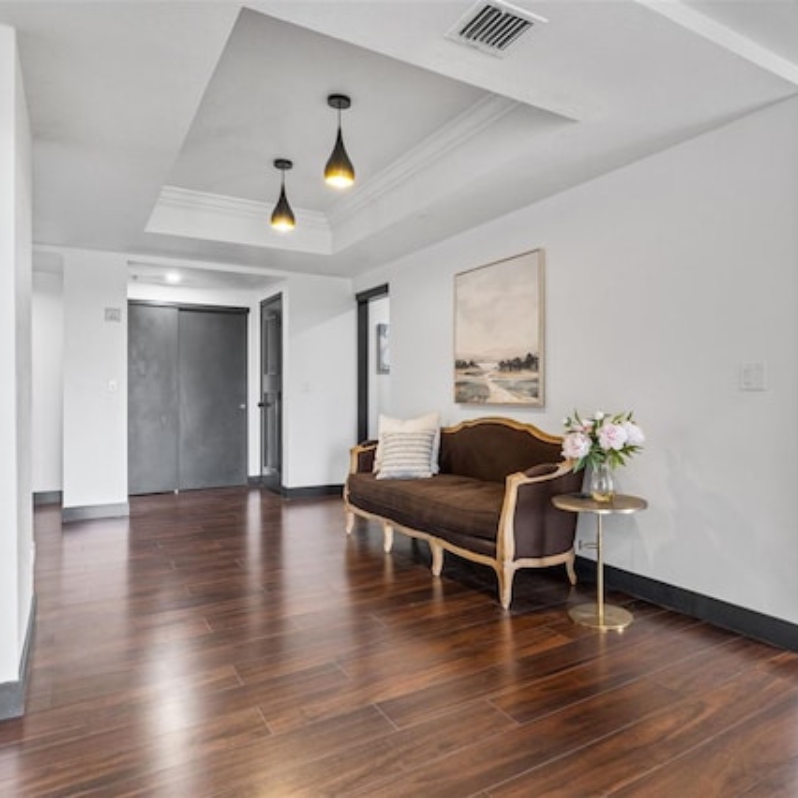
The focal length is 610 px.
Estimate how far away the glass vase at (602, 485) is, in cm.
312.9
